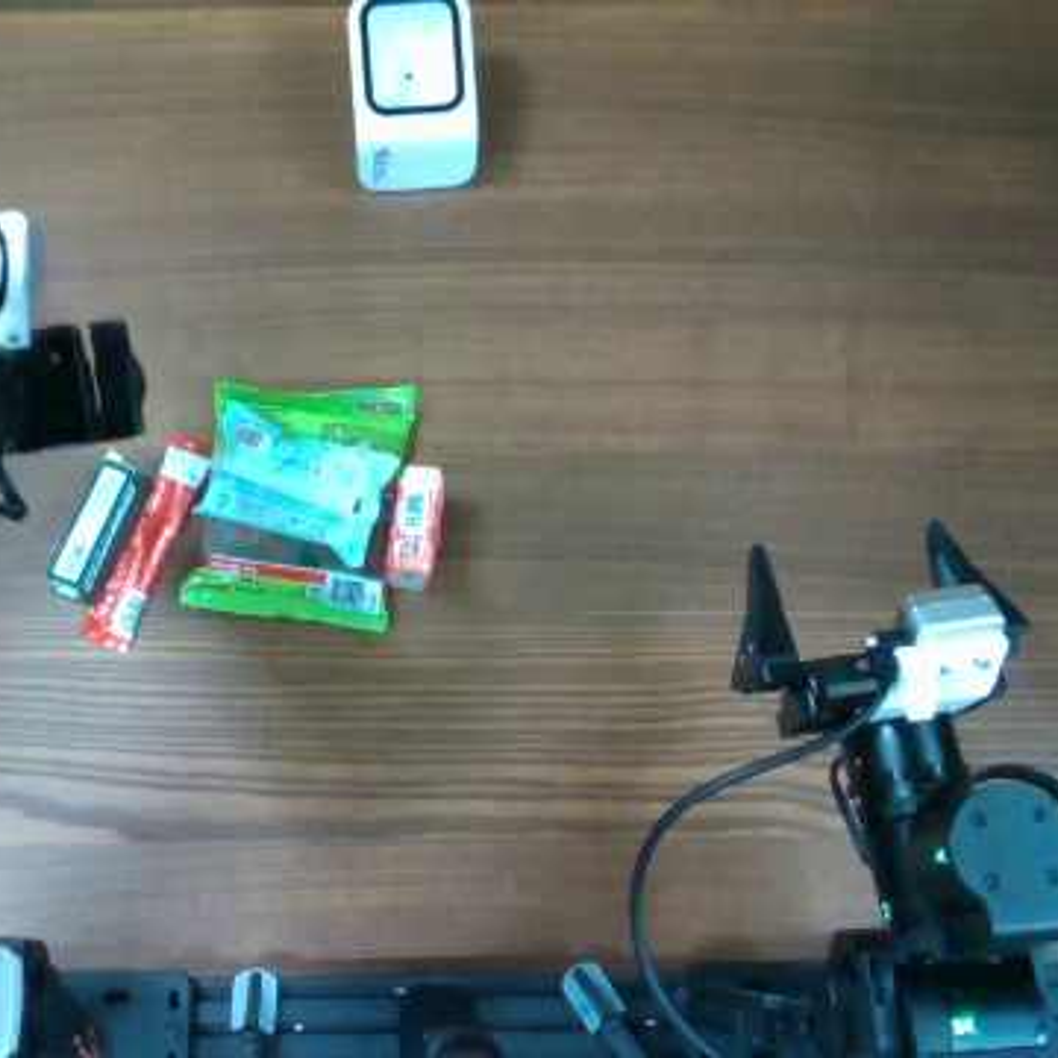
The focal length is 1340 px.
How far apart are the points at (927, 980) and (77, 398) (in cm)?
52.1
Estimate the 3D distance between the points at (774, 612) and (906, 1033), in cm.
21.1
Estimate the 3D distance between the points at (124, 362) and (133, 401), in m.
0.022
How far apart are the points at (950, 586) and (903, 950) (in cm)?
20.4
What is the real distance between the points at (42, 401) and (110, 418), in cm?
3.9
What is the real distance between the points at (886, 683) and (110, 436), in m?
0.433
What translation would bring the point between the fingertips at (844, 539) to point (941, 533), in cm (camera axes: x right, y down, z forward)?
4.8, -0.3, -1.3
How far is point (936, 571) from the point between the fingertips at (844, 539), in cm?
5.4
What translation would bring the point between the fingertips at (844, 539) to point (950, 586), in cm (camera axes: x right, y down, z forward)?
5.7, 2.6, -0.3
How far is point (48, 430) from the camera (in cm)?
73.3
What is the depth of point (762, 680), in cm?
69.0
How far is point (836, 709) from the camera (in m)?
0.680
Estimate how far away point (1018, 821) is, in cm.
59.2
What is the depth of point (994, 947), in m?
0.578
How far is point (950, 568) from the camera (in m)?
0.723
